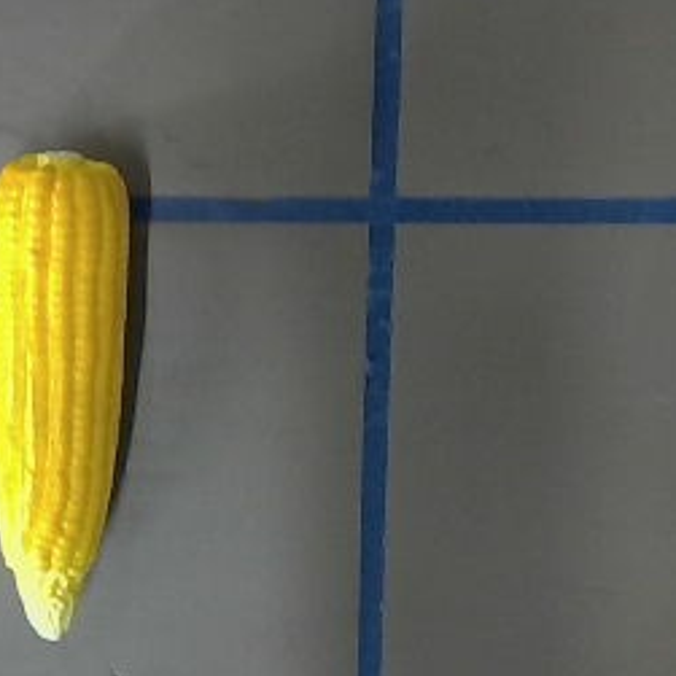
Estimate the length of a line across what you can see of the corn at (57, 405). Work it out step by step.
Actual size ≈ 18.2 cm
Endpoints: (57, 154), (57, 639)
Apparent size = 639 - 154 = 485 px
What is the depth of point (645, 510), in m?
0.491
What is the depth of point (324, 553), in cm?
49.8
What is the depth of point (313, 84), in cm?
46.1
